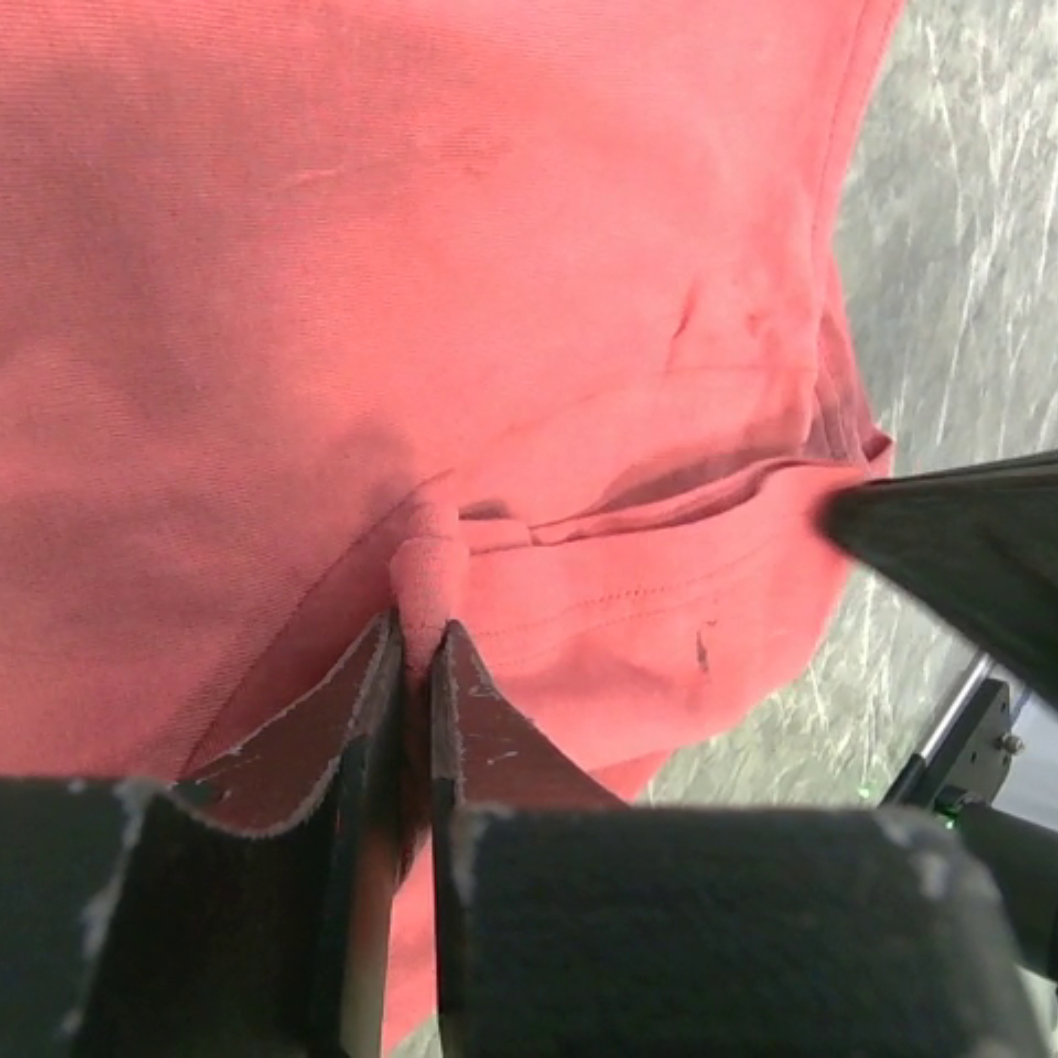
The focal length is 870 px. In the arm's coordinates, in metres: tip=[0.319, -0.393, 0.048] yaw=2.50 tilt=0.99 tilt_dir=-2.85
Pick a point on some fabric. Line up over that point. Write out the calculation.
Fabric: pixel (197, 331)
Spot straight below the gripper: (421, 637)
Offset right in the image: about -0.030 m
Offset up in the image: about 0.051 m
Image right, in the arm's axes = (cos(yaw), sin(yaw)) = (cos(2.50), sin(2.50)) = (-0.801, 0.598)
Image up, in the arm's axes = (-sin(yaw), cos(yaw)) = (-0.598, -0.801)
Move = offset right * image right + offset up * image up = -0.030 * (-0.801, 0.598) + 0.051 * (-0.598, -0.801) = (-0.006, -0.059) m
New position = tip + move = (0.319, -0.393) + (-0.006, -0.059) = (0.313, -0.452) m
Length of the move = sqrt((-0.006)^2 + (-0.059)^2) = 0.059 m
Lined up before the move (within 0.02 m)? 0.059 >= 0.02, so no
